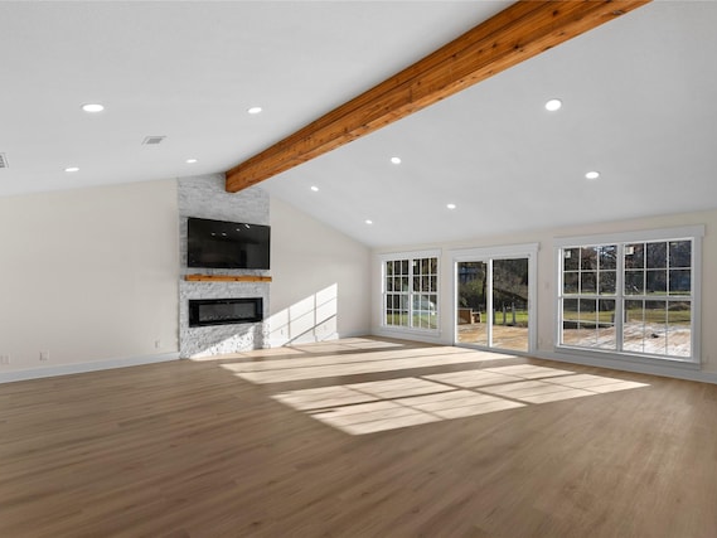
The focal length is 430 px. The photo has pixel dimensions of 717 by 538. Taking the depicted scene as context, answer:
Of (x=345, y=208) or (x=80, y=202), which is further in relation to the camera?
(x=345, y=208)

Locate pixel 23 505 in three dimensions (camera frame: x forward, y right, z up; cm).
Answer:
(269, -206, -146)

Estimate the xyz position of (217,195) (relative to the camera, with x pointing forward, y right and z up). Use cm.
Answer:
(818, -266, 138)

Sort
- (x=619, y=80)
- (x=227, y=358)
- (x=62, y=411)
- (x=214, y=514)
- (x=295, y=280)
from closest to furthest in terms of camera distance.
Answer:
(x=214, y=514) → (x=619, y=80) → (x=62, y=411) → (x=227, y=358) → (x=295, y=280)

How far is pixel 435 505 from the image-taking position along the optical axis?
260cm

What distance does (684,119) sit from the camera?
4.01 m

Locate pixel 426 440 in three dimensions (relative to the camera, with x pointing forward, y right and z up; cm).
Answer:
(364, 59, -147)

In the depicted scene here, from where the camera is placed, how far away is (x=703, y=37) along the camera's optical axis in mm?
3068

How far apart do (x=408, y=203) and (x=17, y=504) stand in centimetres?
631

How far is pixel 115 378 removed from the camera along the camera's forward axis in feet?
20.0

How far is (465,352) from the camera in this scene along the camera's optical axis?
8134mm

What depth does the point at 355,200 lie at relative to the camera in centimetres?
809

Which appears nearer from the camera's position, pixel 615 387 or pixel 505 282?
pixel 615 387

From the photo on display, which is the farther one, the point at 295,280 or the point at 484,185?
the point at 295,280

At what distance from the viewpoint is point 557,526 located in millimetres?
2352

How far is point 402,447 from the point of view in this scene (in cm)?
349

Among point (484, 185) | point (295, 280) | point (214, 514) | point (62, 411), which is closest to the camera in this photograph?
point (214, 514)

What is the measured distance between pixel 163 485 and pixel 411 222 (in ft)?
21.3

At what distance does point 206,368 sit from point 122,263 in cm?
216

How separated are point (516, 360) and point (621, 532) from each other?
199 inches

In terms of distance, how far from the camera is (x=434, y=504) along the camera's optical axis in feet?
8.56

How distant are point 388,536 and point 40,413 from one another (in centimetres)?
412

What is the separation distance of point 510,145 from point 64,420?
5.64 m
